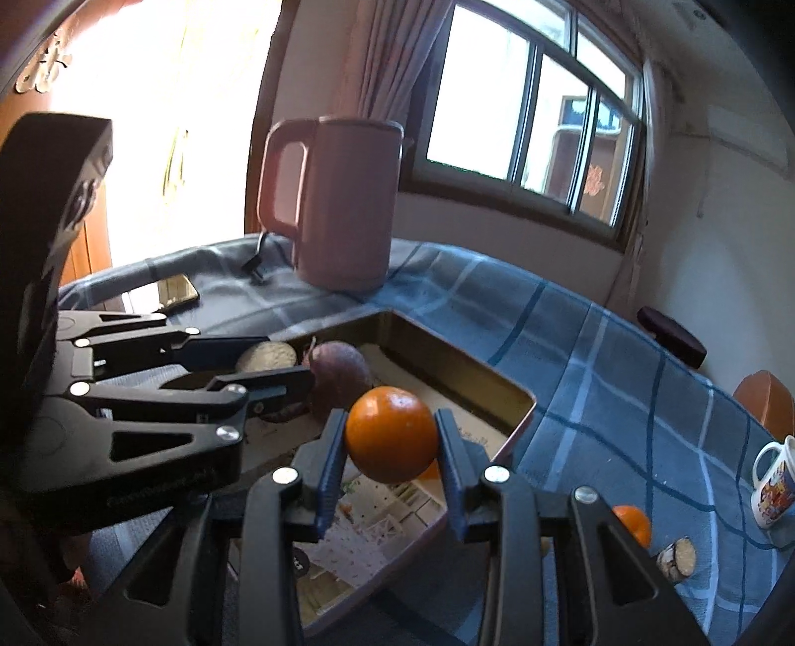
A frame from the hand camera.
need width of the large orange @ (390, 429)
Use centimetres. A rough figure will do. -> 3 centimeters
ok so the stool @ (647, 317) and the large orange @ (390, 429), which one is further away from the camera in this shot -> the stool
